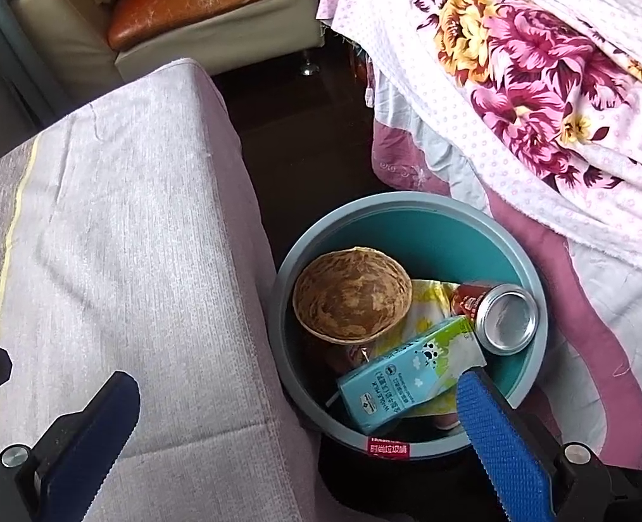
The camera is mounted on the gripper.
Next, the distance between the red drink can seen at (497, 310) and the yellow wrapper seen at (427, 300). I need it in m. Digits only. 0.08
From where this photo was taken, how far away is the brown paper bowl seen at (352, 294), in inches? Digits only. 14
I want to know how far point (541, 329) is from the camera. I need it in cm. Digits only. 28
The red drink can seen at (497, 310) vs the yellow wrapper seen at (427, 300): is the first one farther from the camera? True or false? false
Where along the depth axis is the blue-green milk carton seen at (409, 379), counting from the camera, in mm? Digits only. 298
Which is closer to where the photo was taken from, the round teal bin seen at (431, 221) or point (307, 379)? point (307, 379)
